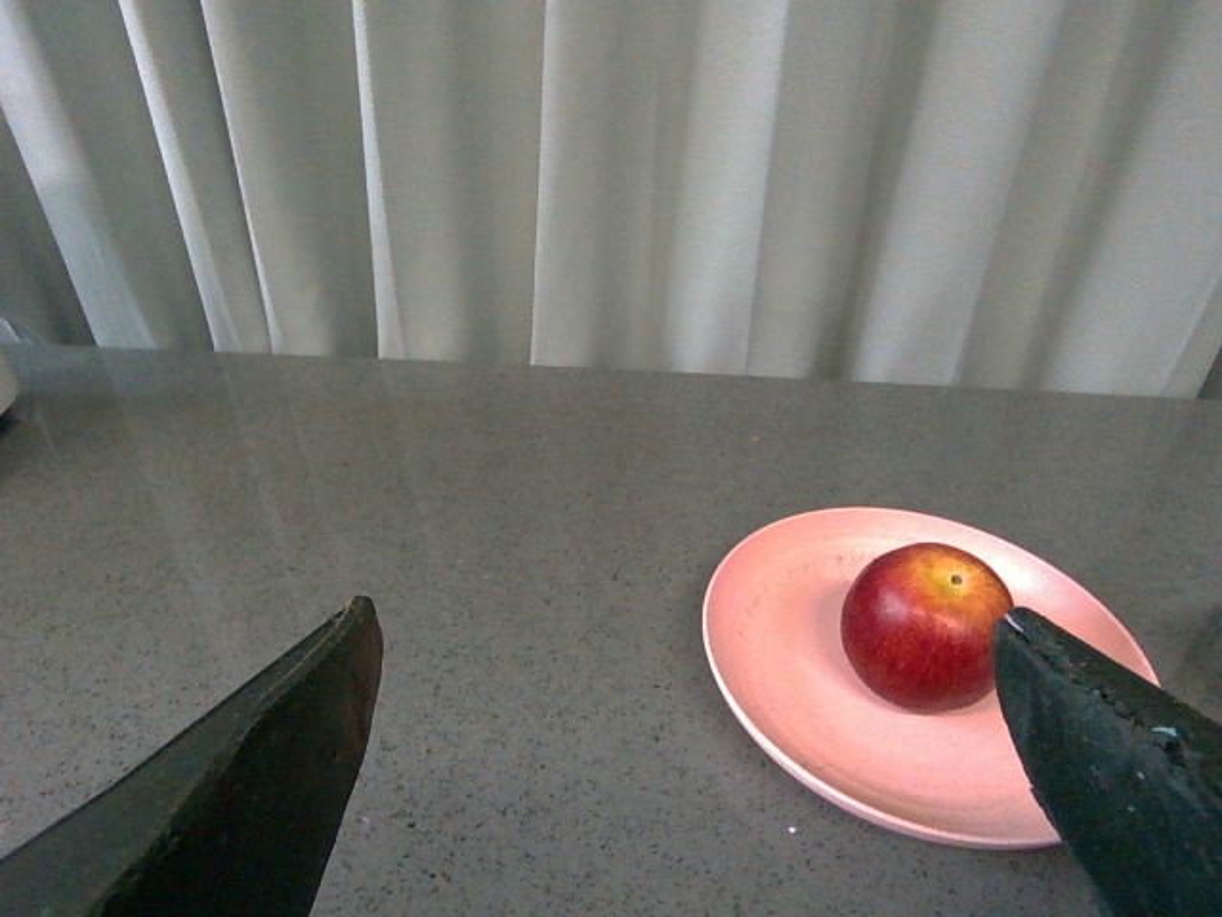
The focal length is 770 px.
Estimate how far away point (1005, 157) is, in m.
0.605
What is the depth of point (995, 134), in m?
0.597
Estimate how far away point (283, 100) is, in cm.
62.4
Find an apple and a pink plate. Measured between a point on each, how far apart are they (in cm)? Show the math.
Apple: at (923, 610), depth ≈ 35.1 cm
Pink plate: at (913, 774), depth ≈ 35.1 cm
Gap in the image plane ≈ 7.6 cm
Depth gap = 35.1 - 35.1 = 0.0 cm
Straight-line distance = √(gap in the image plane² + depth gap²) = √(7.6² + 0.0²) = 7.6 cm
